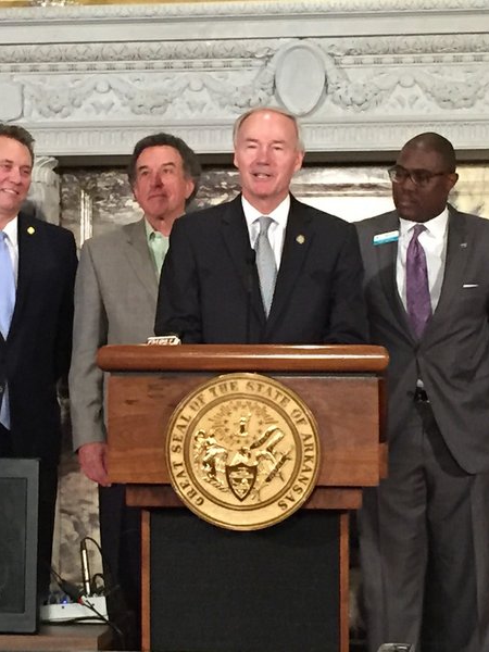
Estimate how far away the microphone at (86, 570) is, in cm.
328.7
